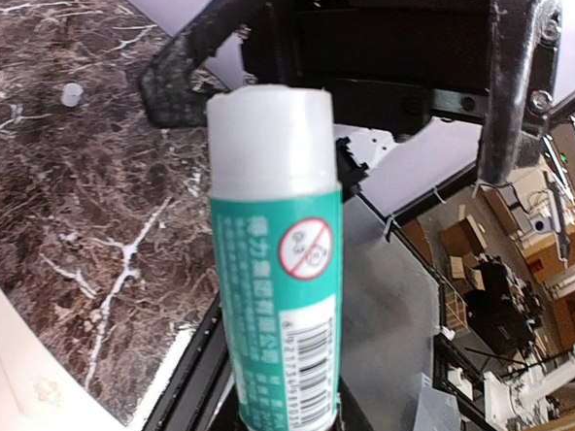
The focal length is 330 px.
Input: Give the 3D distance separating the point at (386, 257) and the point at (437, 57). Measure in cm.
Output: ~65 cm
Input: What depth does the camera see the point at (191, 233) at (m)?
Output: The point at (191, 233) sits about 0.41 m away.
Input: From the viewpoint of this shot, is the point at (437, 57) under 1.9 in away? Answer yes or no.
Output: no
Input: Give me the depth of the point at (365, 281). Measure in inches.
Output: Looks like 24 in.
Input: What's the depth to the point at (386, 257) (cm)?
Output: Maybe 71 cm.
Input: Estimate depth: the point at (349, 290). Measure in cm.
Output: Somewhere near 56 cm.
